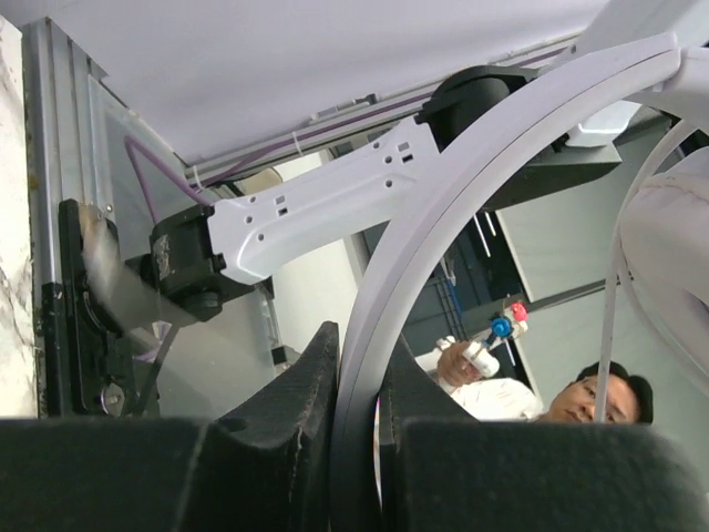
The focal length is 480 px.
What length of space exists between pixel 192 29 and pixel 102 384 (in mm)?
410

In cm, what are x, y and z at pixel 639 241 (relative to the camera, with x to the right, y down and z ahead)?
(7.0, -0.6, 11.3)

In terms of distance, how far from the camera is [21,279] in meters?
0.39

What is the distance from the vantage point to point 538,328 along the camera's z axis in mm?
2672

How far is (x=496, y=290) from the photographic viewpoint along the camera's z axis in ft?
8.98

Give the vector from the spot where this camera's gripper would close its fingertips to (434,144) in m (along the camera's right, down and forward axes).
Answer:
(0.057, -0.109, 0.200)

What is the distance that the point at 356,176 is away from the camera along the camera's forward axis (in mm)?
366

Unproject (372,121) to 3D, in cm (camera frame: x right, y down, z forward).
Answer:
(3.0, -22.6, 75.1)

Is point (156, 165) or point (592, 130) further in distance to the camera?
point (156, 165)

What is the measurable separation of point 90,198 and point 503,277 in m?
2.51

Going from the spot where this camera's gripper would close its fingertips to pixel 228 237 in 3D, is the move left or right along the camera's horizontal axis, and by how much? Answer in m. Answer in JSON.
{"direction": "left", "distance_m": 0.103}

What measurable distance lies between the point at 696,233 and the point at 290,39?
0.61m

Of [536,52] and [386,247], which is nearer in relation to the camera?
[386,247]

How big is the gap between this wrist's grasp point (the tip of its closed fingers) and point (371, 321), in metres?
0.06

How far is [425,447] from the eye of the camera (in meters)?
0.03

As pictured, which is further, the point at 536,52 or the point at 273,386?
the point at 536,52

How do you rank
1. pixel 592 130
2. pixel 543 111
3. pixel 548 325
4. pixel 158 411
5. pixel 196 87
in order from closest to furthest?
pixel 543 111, pixel 592 130, pixel 158 411, pixel 196 87, pixel 548 325

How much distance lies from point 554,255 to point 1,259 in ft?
9.01

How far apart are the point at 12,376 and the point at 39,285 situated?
90 mm

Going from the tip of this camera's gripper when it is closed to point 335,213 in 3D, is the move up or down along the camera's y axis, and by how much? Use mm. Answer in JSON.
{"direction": "up", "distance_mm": 60}

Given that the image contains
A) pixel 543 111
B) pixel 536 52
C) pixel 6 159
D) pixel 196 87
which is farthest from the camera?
pixel 536 52

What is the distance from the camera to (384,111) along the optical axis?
749 mm

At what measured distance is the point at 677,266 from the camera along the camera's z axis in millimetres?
104

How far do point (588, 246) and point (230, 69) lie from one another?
2563mm

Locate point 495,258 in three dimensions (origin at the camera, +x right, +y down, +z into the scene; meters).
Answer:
(0.832, -0.042, 2.766)

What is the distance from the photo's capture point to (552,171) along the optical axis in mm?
333

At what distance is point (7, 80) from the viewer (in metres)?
0.44
